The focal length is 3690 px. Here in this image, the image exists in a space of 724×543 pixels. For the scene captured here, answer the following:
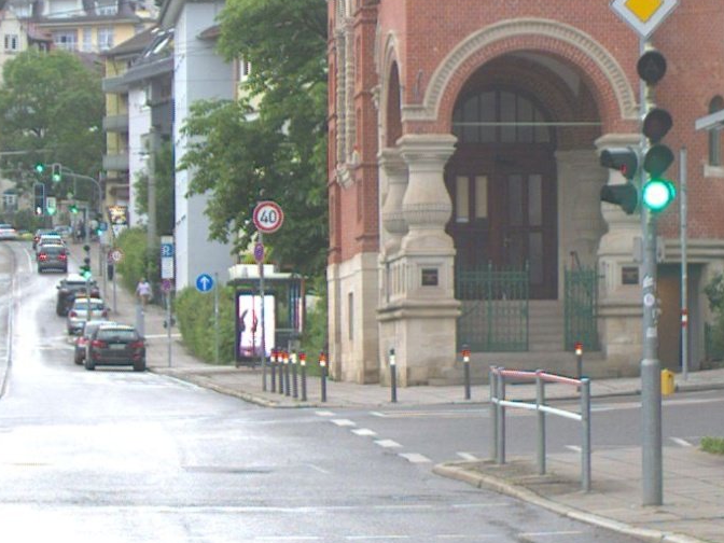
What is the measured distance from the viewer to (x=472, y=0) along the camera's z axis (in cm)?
6719

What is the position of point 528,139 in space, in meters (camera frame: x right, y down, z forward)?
(3.20, -2.52, 71.52)

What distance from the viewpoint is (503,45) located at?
221 feet

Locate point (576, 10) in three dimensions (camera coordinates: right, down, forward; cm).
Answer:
(387, -470, 6738)

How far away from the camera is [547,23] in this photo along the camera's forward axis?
6730 centimetres

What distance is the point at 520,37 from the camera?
67.3 m

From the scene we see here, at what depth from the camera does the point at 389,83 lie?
78.0 m

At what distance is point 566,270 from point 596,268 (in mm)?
602

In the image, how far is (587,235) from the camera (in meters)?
71.6

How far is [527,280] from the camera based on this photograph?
71.4 m

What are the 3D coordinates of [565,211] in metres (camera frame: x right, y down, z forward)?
(3.91, -1.14, 71.53)

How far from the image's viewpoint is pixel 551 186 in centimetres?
7137

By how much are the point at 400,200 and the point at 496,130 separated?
173 inches

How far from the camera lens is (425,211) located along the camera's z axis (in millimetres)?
70746
